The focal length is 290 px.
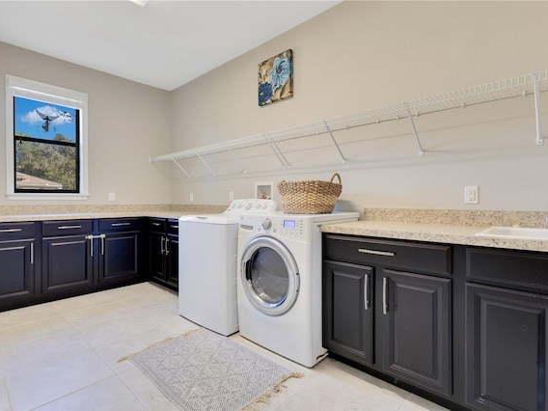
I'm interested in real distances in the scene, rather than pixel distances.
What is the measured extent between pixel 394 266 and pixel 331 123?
1290 mm

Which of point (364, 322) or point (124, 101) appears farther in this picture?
point (124, 101)

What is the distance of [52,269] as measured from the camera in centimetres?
294

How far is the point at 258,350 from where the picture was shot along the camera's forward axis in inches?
80.1

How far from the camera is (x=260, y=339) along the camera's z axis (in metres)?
2.08

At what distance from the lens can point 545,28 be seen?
1.59 meters

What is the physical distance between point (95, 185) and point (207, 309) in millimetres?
2389

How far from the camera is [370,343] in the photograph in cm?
167

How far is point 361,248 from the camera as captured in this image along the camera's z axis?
1712mm

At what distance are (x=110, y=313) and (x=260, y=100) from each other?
248cm

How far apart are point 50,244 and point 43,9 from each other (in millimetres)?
2106

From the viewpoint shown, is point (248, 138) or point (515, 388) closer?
point (515, 388)

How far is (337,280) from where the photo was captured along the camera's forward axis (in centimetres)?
183

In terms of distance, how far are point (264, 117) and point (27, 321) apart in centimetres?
278

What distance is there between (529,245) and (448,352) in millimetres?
622

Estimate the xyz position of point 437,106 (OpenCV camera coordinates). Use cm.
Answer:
(106, -64, 191)

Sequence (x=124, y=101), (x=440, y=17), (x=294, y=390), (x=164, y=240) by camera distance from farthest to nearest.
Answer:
1. (x=124, y=101)
2. (x=164, y=240)
3. (x=440, y=17)
4. (x=294, y=390)

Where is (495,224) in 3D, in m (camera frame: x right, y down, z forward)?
(1.29, 0.11, 1.72)

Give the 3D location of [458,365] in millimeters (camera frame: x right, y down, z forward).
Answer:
(869, 751, 1389)

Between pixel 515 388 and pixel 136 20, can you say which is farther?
pixel 136 20

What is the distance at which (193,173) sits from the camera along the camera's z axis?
3961mm

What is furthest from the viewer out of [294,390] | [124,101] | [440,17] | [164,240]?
[124,101]

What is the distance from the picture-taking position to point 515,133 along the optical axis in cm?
167
